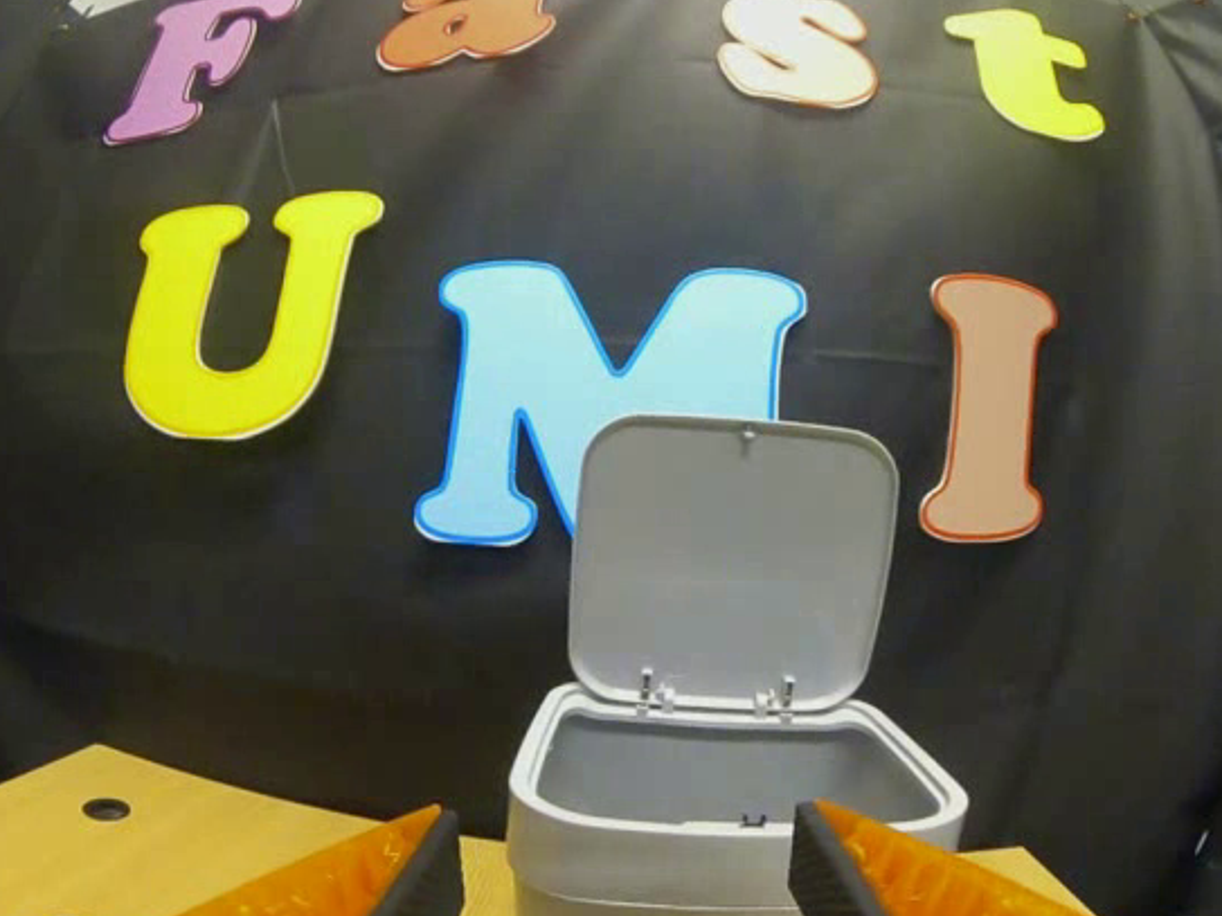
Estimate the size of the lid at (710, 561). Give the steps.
True size: about 18.8 cm
Edge pixels: (574, 554), (884, 572)
Size in pixels = sqrt((884 - 574)^2 + (572 - 554)^2) = 311 px
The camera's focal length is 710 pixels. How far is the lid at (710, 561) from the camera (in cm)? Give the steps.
Depth = focal length * true size / size in pixels = 710 * 18.8 / 311 = 42.9 cm
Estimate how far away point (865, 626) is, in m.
0.42
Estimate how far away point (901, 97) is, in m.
0.63
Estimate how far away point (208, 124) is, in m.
0.62
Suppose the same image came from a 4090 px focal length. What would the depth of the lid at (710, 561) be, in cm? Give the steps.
Depth = focal length * true size / size in pixels = 4090 * 18.8 / 311 = 247.2 cm
